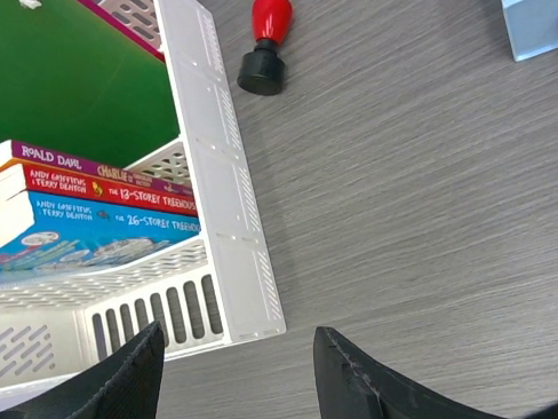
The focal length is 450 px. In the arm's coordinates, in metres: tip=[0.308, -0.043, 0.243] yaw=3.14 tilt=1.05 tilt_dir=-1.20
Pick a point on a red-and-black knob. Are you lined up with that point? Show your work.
Red-and-black knob: pixel (263, 68)
Spot straight below the gripper: (403, 315)
Gap right in the picture ≈ -0.099 m
Gap up in the picture ≈ 0.206 m
Picture right, in the arm's axes = (cos(yaw), sin(yaw)) = (cos(3.14), sin(3.14)) = (-1.000, 0.002)
Picture up, in the arm's axes = (-sin(yaw), cos(yaw)) = (-0.002, -1.000)
Move = gap right × picture right + gap up × picture up = -0.099 × (-1.000, 0.002) + 0.206 × (-0.002, -1.000) = (0.099, -0.206) m
Goal = tip + move = (0.308, -0.043) + (0.099, -0.206) = (0.407, -0.249) m
Distance to move = √(0.099² + (-0.206)²) = 0.229 m
Lined up (within 0.02 m)? 0.229 ≥ 0.02, so no
